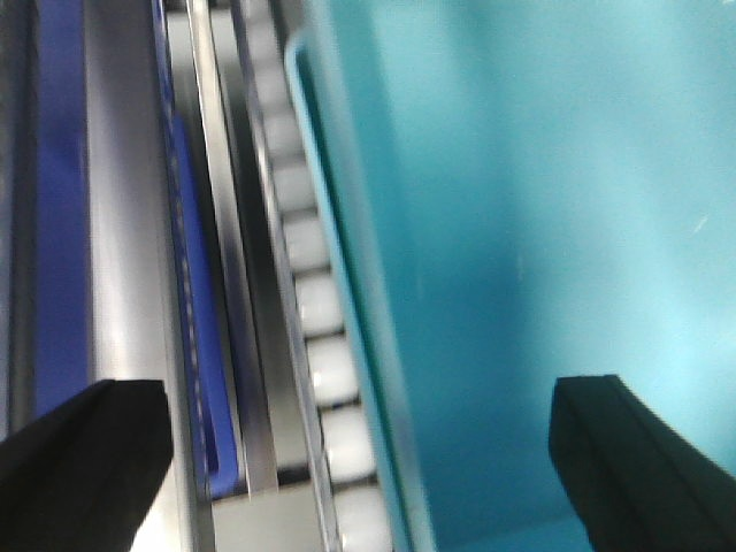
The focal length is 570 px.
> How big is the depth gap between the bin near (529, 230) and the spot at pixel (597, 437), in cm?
by 16.0 centimetres
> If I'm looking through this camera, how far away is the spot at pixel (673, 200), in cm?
Looks like 25.4 centimetres.
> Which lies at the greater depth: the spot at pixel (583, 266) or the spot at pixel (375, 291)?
The farther one is the spot at pixel (583, 266).
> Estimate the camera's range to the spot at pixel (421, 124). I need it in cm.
Roughly 26.2 centimetres.
